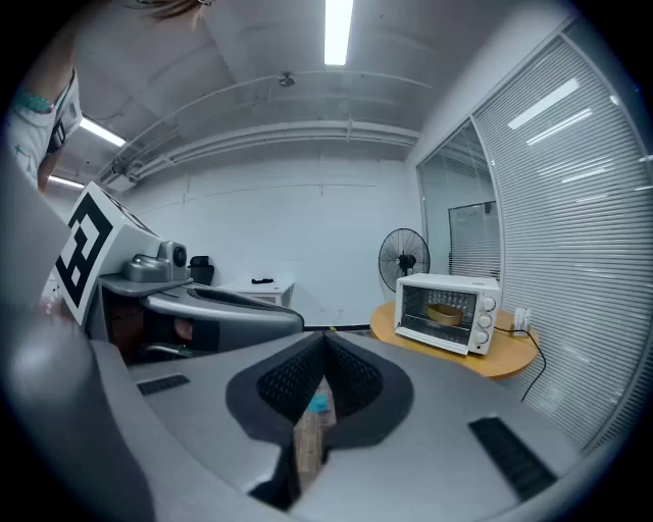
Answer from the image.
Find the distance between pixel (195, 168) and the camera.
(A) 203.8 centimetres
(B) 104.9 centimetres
(A) 203.8 centimetres
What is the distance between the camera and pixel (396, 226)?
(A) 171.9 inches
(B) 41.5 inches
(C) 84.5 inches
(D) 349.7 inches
(C) 84.5 inches
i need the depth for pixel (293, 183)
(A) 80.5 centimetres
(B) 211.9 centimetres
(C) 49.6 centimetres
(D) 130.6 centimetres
(B) 211.9 centimetres
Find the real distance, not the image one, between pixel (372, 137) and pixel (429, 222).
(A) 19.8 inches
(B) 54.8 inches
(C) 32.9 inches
(B) 54.8 inches
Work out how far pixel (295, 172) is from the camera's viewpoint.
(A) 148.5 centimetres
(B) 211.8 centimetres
(B) 211.8 centimetres
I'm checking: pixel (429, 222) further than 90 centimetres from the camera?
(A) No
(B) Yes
(B) Yes
